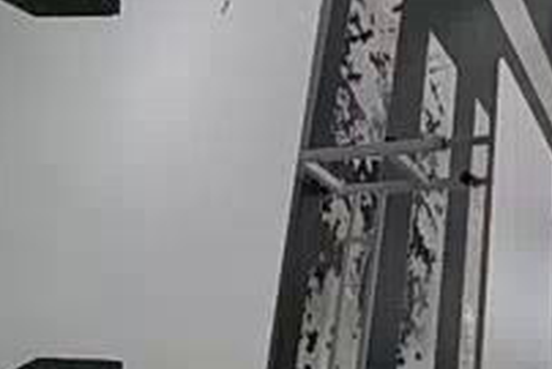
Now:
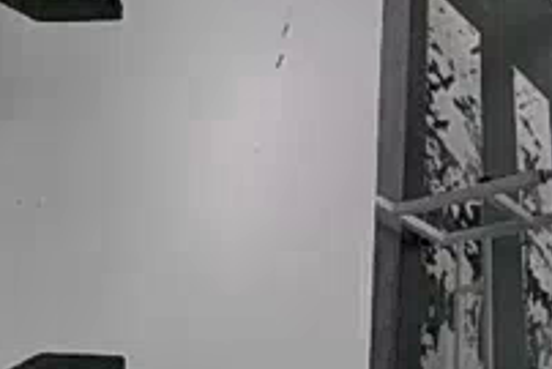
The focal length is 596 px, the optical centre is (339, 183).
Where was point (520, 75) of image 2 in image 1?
[435, 40]
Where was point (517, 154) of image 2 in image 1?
[421, 116]
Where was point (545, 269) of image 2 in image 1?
[430, 228]
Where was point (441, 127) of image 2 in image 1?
[354, 79]
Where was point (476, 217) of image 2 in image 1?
[375, 171]
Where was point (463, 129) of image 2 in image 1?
[374, 85]
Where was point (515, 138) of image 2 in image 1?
[421, 100]
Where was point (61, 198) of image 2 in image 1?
out of view
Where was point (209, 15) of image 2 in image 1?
out of view
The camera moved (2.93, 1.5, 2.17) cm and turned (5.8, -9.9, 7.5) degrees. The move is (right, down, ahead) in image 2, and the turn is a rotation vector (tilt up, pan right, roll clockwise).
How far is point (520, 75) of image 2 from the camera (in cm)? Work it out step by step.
Match in image 1: (435, 40)
Lens distortion: small
With the camera's turn undone = (435, 40) rotated by (-5.8, 9.9, -7.5) degrees = (525, 80)
Parallax in x = 525 - 520 = 5 px, too small to triangulate
Estimated depth ~ 295.1 cm
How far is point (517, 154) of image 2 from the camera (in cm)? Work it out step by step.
Match in image 1: (421, 116)
Lens distortion: small
With the camera's turn undone = (421, 116) rotated by (-5.8, 9.9, -7.5) degrees = (522, 158)
Parallax in x = 522 - 517 = 5 px, too small to triangulate
Estimated depth ~ 271.5 cm
